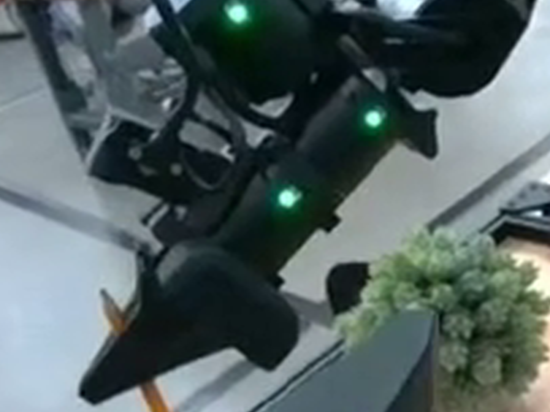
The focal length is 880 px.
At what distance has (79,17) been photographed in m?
3.97

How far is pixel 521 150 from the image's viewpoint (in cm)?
312.9

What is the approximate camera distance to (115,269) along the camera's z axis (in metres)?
3.41

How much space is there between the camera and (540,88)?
143.39 inches

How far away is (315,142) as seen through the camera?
0.42m

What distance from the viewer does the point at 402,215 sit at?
116.83 inches

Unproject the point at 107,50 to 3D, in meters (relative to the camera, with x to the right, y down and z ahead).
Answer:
(-0.680, -0.669, 4.065)

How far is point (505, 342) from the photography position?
1.900 ft

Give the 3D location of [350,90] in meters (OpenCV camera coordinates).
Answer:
(0.037, -0.055, 0.422)

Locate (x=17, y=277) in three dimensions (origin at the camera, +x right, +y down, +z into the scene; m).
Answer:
(-0.912, 0.266, 3.610)

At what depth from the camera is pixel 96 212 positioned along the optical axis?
3.95m

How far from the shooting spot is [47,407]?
2730 millimetres
